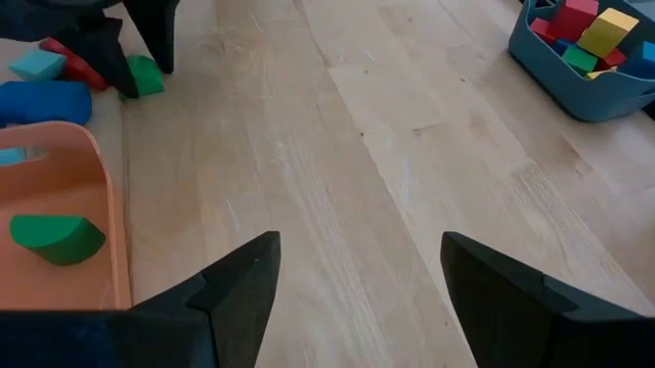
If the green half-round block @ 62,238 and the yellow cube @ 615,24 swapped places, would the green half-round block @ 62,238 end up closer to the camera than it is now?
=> No
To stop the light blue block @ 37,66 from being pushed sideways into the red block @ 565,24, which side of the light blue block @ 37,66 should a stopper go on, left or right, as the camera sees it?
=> Right
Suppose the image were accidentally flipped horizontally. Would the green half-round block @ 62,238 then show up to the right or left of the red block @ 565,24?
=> Right
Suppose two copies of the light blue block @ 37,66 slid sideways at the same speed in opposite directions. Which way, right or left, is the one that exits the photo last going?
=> Right
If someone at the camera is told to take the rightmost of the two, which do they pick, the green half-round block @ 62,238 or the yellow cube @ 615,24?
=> The yellow cube
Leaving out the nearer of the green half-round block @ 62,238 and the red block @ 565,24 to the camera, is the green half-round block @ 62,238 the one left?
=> No
